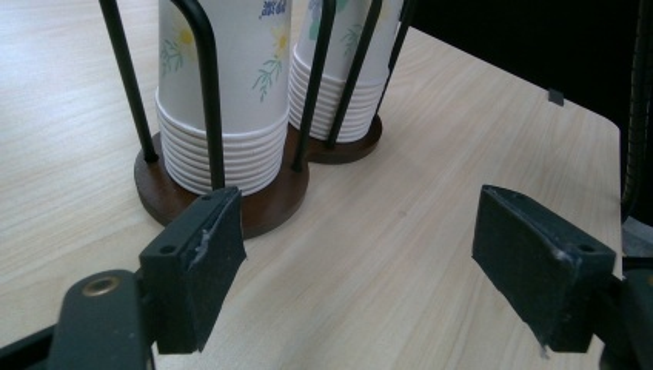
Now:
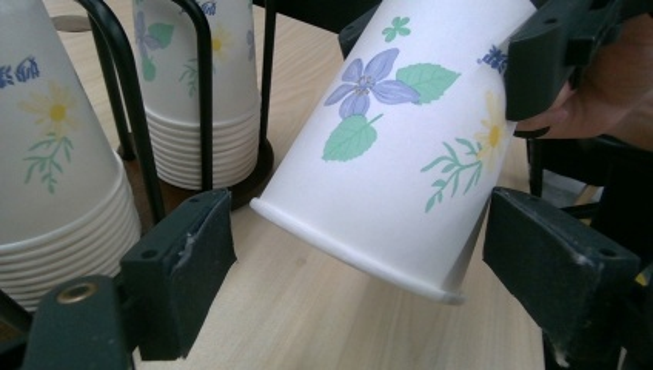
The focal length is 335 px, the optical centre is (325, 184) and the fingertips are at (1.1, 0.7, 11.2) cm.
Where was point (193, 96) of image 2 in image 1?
[346, 56]
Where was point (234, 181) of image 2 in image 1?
[352, 137]
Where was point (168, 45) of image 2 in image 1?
[343, 10]
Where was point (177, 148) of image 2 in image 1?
[320, 100]
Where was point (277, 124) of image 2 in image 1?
[383, 104]
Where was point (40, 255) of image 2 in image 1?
[239, 148]
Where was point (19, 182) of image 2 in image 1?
[250, 87]
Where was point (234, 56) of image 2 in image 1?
[387, 28]
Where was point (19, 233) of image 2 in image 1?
[234, 127]
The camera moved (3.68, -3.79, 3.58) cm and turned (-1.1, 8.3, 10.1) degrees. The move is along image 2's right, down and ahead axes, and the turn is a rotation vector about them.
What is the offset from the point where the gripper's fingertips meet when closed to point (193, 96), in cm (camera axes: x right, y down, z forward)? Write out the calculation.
In image 1: (346, 56)
Lens distortion: small
Corrected for the turn = (346, 56) rotated by (1.1, -8.3, -10.1) degrees = (274, 50)
Shift in x = 274 - 193 = 81 px
Pixels from centre = 274 - 325 = -51 px
Depth = (focal length * move right - pixels from centre * move ahead) / shift = (335 * 3.68 - (-51) * 3.58) / 81 = (1232.8 - (-182.58)) / 81 = 1415.38 / 81 = 17.5 cm
Right of the camera = (x - centre x) * depth / focal length = (193 - 325) * 17.5 / 335 = -6.9 cm
Down from the camera = (y - centre y) * depth / focal length = (96 - 184) * 17.5 / 335 = -4.6 cm
Offset = (right, down, depth) - fingertips = (-6.9, -4.6, 17.5) - (1.1, 0.7, 11.2) = (-8.0, -5.3, 6.3) cm
If I closed now, would that point be between the fingertips? no
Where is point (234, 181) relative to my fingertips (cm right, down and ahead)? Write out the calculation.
In image 1: (352, 137)
Lens distortion: small
Corrected for the turn = (352, 137) rotated by (1.1, -8.3, -10.1) degrees = (294, 131)
Shift in x = 294 - 234 = 60 px
Pixels from centre = 294 - 325 = -31 px
Depth = (focal length * move right - pixels from centre * move ahead) / shift = (335 * 3.68 - (-31) * 3.58) / 60 = (1232.8 - (-110.98)) / 60 = 1343.78 / 60 = 22.4 cm
Right of the camera = (x - centre x) * depth / focal length = (234 - 325) * 22.4 / 335 = -6.1 cm
Down from the camera = (y - centre y) * depth / focal length = (181 - 184) * 22.4 / 335 = -0.2 cm
Offset = (right, down, depth) - fingertips = (-6.1, -0.2, 22.4) - (1.1, 0.7, 11.2) = (-7.2, -0.9, 11.2) cm
If I closed now, would that point be between the fingertips? no
